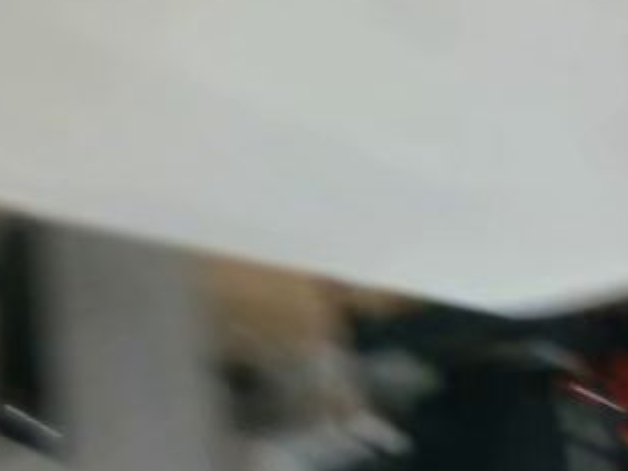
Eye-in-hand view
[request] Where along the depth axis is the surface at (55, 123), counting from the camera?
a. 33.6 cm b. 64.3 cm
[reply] a
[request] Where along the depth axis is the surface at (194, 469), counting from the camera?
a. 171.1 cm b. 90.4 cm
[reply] a
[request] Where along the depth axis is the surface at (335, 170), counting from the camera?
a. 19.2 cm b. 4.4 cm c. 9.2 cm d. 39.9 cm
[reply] d
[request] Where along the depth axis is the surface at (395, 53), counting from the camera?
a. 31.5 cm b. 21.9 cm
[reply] a
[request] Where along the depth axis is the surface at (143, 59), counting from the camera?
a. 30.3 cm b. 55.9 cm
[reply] a
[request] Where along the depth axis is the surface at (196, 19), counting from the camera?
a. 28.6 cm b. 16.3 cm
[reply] a
